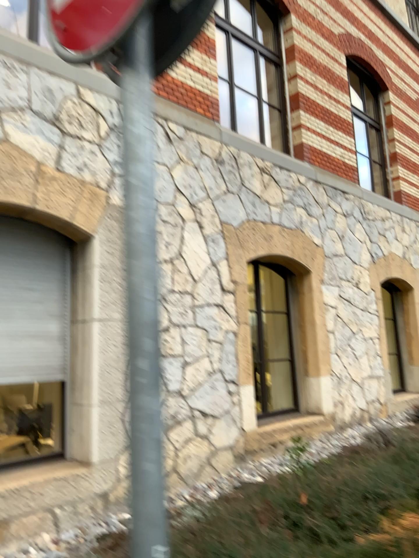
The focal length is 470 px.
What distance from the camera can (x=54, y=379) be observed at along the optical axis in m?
3.84

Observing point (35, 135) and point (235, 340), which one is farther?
point (235, 340)

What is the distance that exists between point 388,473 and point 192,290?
230 centimetres

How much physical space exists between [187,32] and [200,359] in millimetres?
3653

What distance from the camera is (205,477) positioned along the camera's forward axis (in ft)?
14.2

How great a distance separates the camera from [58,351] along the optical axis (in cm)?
392

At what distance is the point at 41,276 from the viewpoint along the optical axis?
3.89 m

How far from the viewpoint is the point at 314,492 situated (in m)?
3.04

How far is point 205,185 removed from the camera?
4.99 m

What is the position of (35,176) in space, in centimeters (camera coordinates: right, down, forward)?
(-134, -74, 361)

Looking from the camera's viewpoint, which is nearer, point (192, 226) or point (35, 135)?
point (35, 135)

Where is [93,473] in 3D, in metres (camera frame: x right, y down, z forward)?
(-0.86, 1.50, 3.51)

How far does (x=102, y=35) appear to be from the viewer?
3.54 ft

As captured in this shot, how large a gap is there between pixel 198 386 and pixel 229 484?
92 centimetres

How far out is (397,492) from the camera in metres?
2.85

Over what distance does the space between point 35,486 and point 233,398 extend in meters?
2.13

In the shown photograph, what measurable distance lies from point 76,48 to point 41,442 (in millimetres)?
3423

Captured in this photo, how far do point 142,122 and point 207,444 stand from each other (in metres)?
3.91

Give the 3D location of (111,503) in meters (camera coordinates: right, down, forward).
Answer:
(-0.74, 1.75, 3.56)

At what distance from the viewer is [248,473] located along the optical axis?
4.43 m
